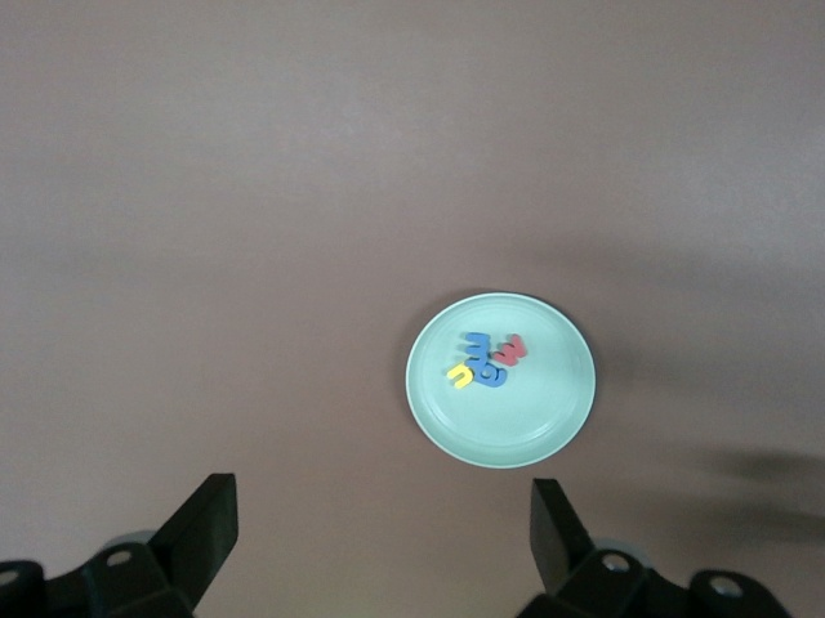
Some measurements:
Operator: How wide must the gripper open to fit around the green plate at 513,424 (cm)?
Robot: 19.8 cm
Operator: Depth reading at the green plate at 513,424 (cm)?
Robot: 56.0 cm
